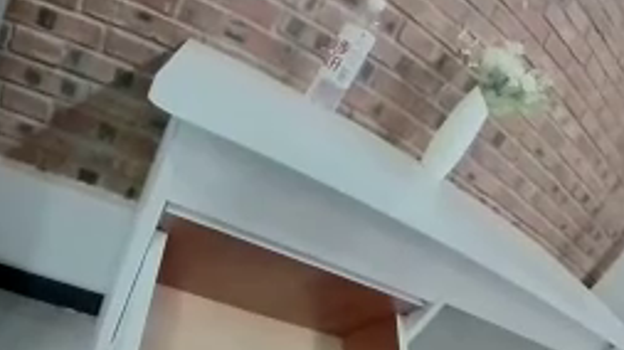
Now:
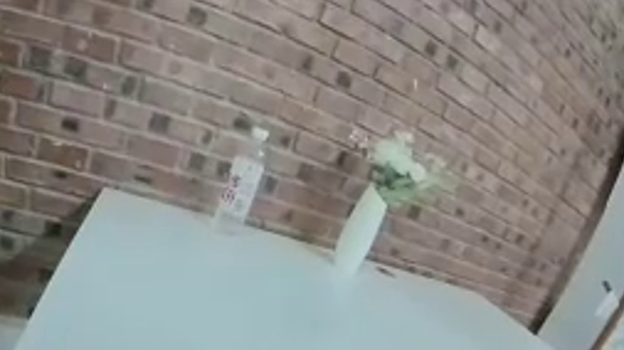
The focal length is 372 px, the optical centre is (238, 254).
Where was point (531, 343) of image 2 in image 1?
[589, 298]
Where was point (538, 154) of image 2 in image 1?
[620, 115]
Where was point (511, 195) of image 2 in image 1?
[588, 149]
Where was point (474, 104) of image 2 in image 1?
[574, 43]
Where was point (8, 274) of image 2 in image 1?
[64, 125]
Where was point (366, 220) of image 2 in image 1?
[460, 130]
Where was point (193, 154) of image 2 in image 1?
[293, 18]
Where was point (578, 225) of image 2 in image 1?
out of view
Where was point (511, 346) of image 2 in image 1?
[579, 290]
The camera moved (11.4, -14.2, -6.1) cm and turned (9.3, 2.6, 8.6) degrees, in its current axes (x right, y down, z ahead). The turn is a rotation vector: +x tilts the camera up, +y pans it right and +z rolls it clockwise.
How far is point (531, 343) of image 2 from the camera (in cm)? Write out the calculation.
Match in image 1: (589, 298)
Lens distortion: too large to triangulate
Estimated depth ~ 83.9 cm
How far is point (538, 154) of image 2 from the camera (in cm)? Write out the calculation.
Match in image 1: (620, 115)
Lens distortion: too large to triangulate
Estimated depth ~ 103.6 cm
